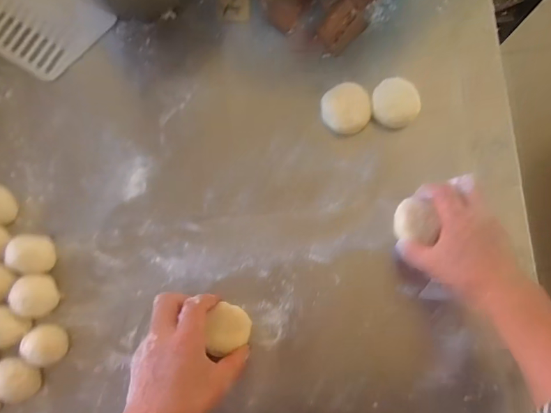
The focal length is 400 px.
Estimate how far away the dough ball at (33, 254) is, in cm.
43.9
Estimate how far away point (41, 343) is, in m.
0.415
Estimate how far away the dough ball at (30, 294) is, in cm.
42.9
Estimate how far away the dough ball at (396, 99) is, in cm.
48.5
